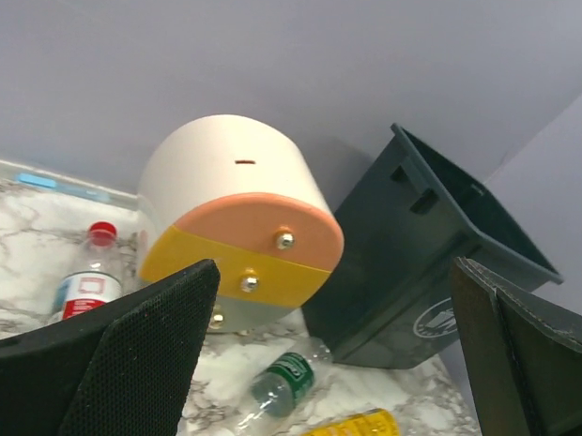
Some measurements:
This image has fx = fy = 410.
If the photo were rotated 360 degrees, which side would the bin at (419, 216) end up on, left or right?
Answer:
Right
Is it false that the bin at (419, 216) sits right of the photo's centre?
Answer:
No
